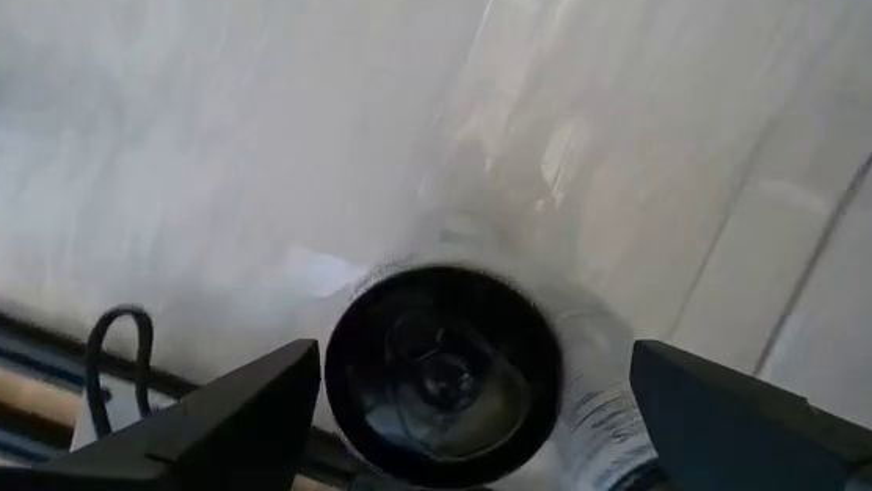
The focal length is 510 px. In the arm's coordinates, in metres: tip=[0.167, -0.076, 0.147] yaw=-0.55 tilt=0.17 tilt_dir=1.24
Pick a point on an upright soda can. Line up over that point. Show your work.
Upright soda can: at (444, 375)
Spot straight below the gripper: (483, 365)
Offset right in the picture ≈ -0.008 m
Offset up in the picture ≈ -0.002 m
Picture right, in the arm's axes = (cos(yaw), sin(yaw)) = (cos(-0.55), sin(-0.55)) = (0.853, -0.523)
Picture up, in the arm's axes = (-sin(yaw), cos(yaw)) = (0.523, 0.853)
Move = offset right × picture right + offset up × picture up = -0.008 × (0.853, -0.523) + (-0.002) × (0.523, 0.853) = (-0.008, 0.002) m
Target = tip + move = (0.167, -0.076) + (-0.008, 0.002) = (0.159, -0.074) m
Distance to move = √((-0.008)² + 0.002²) = 0.008 m
Lined up to begin with (within 0.02 m)? 0.008 < 0.02, so yes
